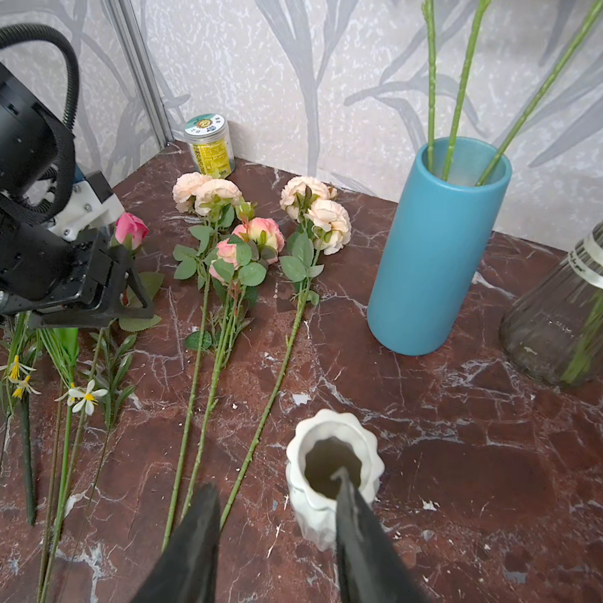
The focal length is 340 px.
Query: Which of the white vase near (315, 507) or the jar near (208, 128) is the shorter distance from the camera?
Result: the white vase
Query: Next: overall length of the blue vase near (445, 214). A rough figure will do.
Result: 22cm
